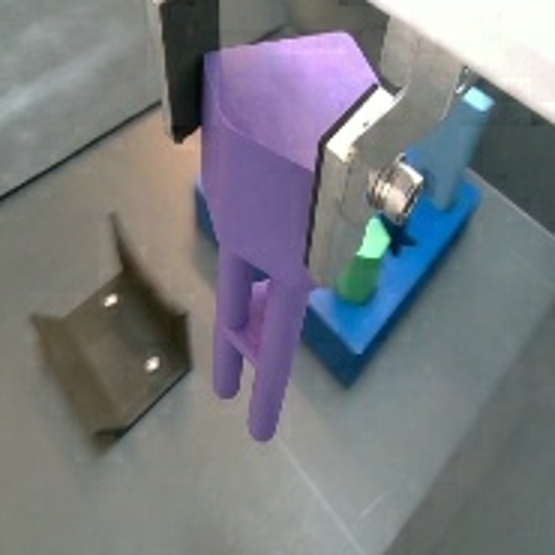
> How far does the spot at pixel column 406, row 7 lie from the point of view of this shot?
~2.8 inches
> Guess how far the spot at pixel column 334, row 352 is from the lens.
~17.9 inches
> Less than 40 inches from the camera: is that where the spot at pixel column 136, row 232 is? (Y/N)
Y
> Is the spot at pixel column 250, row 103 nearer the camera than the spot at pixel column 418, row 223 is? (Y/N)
Y
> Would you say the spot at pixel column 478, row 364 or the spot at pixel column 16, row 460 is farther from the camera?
the spot at pixel column 478, row 364
